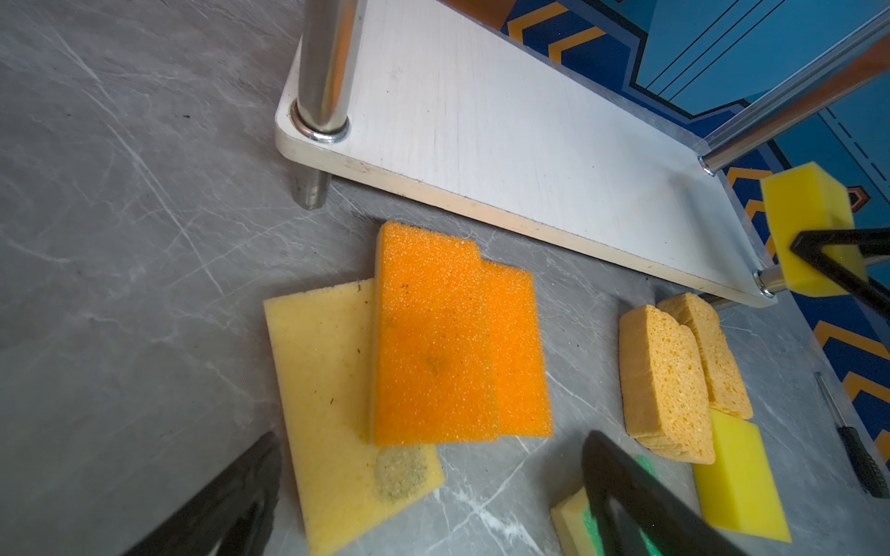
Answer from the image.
If you number the objects in this photo along a horizontal line so that the orange-topped rectangular foam sponge at (434, 404) gets a larger number than the pale yellow sponge at (687, 307), do you start counting from the right or left?
[a] right
[b] left
Answer:
[a]
To list the orange-topped rectangular foam sponge at (434, 404) ahead of the pale yellow sponge at (687, 307) when naming things across the image from one edge to the other, which edge, right or left, do you begin at?
[a] right
[b] left
Answer:
[b]
Does `assert z(the orange-topped rectangular foam sponge at (434, 404)) <= z(the pale yellow sponge at (687, 307))` pass, with z the distance along the camera's optical axis?
[a] yes
[b] no
Answer:
[a]
With y measured downward from the top of the image, whose center has the lower y number, the orange-topped rectangular foam sponge at (434, 404) or the pale yellow sponge at (687, 307)?
[a] the pale yellow sponge
[b] the orange-topped rectangular foam sponge
Answer:
[a]
